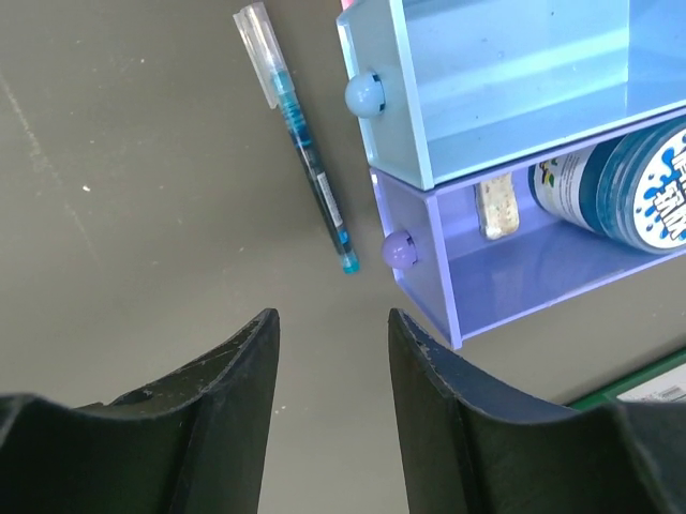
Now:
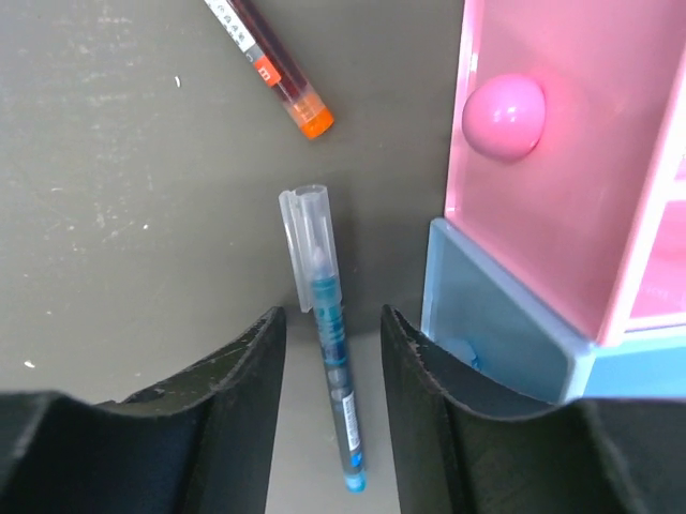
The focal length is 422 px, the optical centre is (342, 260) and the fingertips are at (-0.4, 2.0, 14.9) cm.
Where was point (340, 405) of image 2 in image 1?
[317, 183]
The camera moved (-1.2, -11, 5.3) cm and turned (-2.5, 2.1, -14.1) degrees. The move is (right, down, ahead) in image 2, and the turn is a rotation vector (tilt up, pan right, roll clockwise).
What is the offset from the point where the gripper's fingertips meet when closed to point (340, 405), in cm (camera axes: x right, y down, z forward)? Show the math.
Match in image 1: (317, 183)
Lens distortion: small
Without the rotation = (317, 183) rotated by (2.5, -2.1, 14.1) degrees = (323, 158)
Shift in y = 158 - 405 = -247 px
Pixels from centre = 158 - 260 = -102 px
Depth = (focal length * move down - pixels from centre * move ahead) / shift = (422 * (-11) - (-102) * 5.3) / (-247) = (-4642 - (-540.6)) / (-247) = -4101.4 / (-247) = 16.6 cm
Right of the camera = (x - centre x) * depth / focal length = (340 - 342) * 16.6 / 422 = -0.1 cm
Down from the camera = (y - centre y) * depth / focal length = (405 - 260) * 16.6 / 422 = 5.7 cm
From the fingertips = (right, down, depth) - fingertips = (-0.1, 5.7, 16.6) - (-0.4, 2.0, 14.9) = (0.3, 3.7, 1.7) cm
Between the fingers? no
